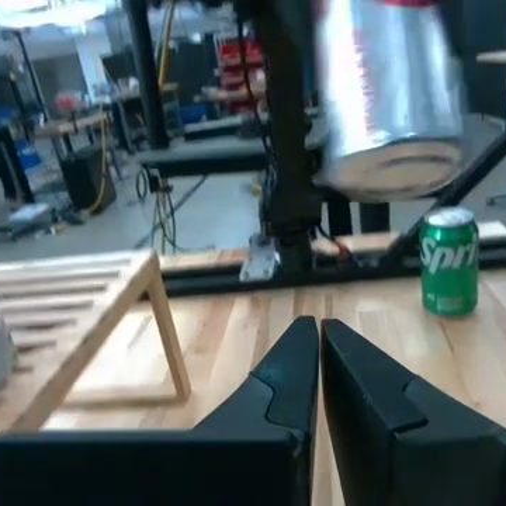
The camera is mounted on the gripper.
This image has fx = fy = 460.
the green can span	13 cm.
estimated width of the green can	6 cm.
